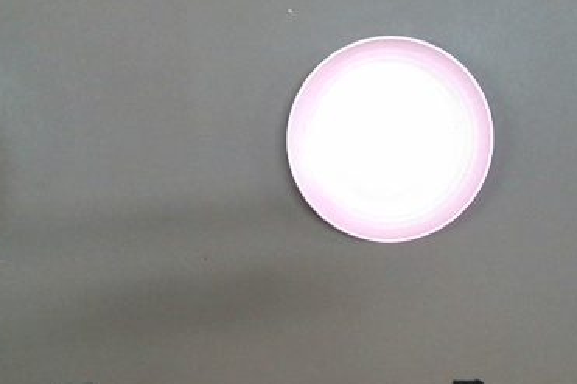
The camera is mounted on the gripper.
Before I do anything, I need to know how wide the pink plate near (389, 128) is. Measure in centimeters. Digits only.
19.8
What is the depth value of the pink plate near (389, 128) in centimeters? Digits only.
59.3
